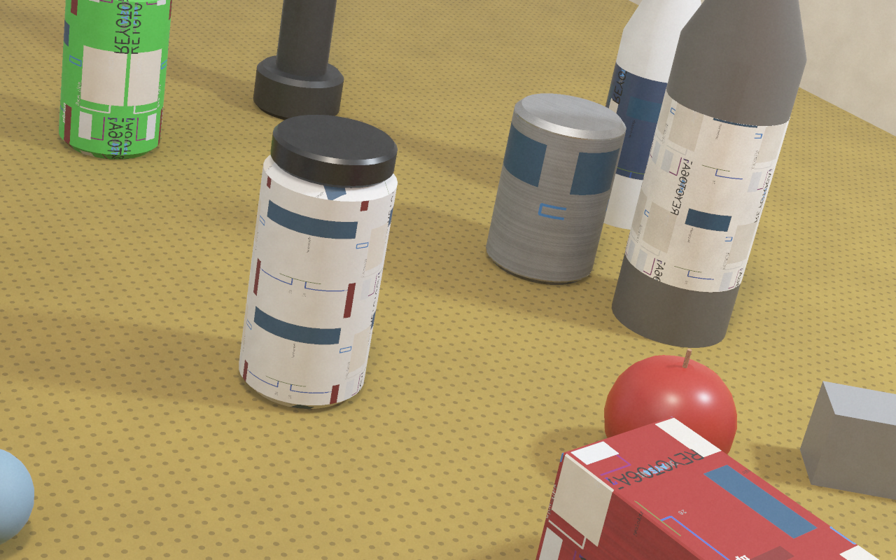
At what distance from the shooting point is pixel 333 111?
1.12 m

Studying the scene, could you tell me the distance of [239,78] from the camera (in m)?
1.18

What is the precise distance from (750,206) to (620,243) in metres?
0.18

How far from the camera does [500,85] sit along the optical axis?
50.79 inches

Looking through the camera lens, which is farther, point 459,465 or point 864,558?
point 459,465

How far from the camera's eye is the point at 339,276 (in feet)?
2.29

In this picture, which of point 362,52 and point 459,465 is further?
point 362,52

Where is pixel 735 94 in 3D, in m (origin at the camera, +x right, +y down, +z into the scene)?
(0.166, -0.107, 0.802)

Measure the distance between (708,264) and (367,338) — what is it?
236 millimetres

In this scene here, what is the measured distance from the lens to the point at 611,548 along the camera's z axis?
591 mm

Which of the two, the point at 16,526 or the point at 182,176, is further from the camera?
the point at 182,176

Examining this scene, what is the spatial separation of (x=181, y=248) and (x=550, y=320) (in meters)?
0.24

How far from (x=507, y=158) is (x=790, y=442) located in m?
0.26

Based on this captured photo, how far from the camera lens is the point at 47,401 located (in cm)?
70.0

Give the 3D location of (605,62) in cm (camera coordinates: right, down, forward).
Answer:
(16.1, -22.1, 141.7)

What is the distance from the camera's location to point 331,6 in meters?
1.09

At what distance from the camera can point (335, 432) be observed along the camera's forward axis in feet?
2.36
